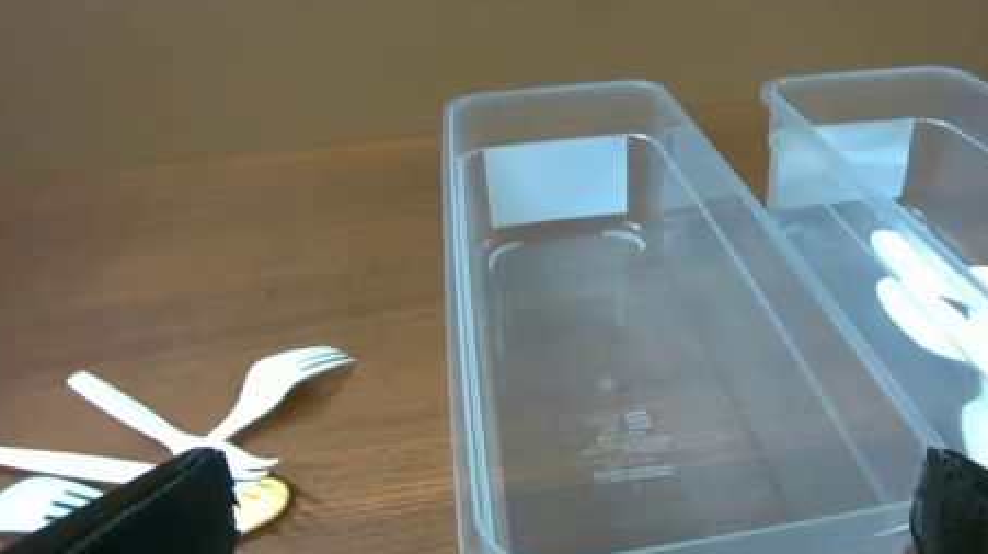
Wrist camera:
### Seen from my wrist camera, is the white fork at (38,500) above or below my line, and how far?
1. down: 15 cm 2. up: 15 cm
1.

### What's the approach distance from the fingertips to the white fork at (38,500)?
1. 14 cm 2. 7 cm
1.

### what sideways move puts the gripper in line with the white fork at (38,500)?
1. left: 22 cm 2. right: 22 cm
1.

